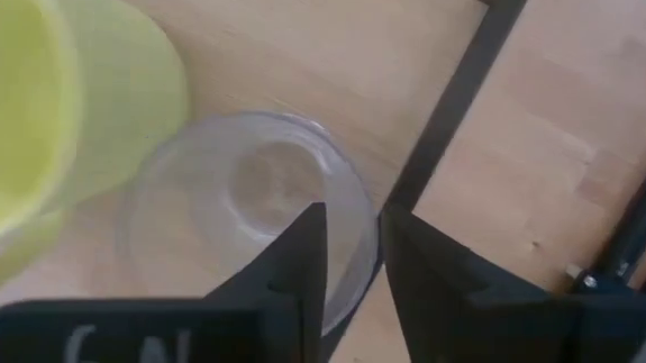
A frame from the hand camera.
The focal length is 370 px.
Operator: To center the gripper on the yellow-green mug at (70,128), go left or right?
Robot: Left.
